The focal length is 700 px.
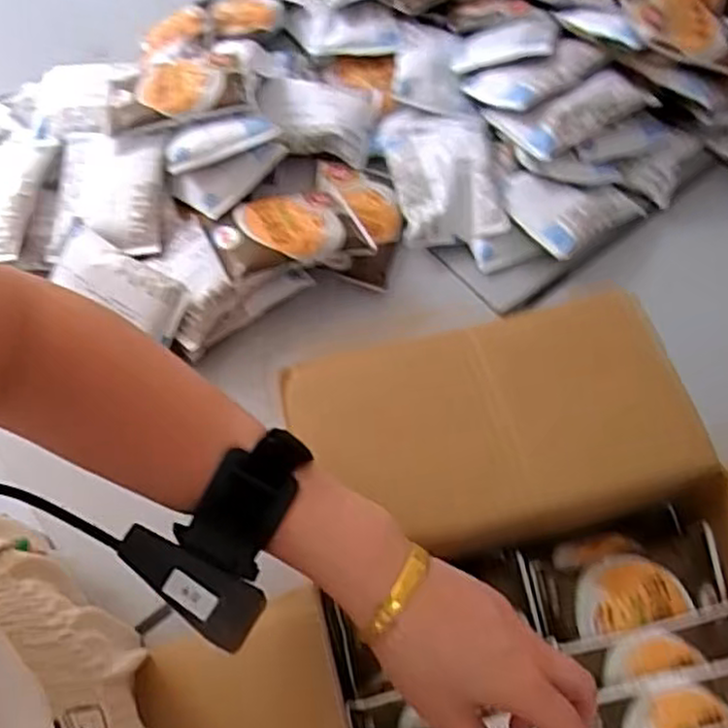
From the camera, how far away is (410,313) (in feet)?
2.064

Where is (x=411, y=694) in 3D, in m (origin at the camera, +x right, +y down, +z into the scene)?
(0.022, 0.152, 0.320)

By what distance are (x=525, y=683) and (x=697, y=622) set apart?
195 millimetres

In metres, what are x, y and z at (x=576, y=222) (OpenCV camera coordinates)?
(0.188, -0.125, 0.618)

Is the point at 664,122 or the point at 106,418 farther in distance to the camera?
the point at 664,122

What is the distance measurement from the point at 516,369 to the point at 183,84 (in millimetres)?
386

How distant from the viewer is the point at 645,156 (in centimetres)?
64.9

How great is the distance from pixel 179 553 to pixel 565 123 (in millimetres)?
507

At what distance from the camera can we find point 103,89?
644 millimetres

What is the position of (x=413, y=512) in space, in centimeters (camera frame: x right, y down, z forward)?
(3.0, 9.0, 42.4)

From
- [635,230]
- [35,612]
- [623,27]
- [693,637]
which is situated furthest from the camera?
[635,230]

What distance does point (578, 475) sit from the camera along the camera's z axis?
0.437m

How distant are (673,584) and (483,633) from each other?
0.655 feet

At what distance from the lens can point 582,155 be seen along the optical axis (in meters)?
0.640

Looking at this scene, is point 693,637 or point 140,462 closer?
point 140,462

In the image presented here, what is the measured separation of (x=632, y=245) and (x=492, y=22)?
270mm

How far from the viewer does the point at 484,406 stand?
464mm

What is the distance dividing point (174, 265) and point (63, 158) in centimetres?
15.1

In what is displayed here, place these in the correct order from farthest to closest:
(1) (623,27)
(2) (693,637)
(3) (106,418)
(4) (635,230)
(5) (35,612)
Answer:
(4) (635,230) → (1) (623,27) → (2) (693,637) → (5) (35,612) → (3) (106,418)

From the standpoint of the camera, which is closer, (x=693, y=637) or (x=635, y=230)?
(x=693, y=637)

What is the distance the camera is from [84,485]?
72.0 centimetres

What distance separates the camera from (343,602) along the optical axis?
12.05 inches

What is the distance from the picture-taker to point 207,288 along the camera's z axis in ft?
1.845
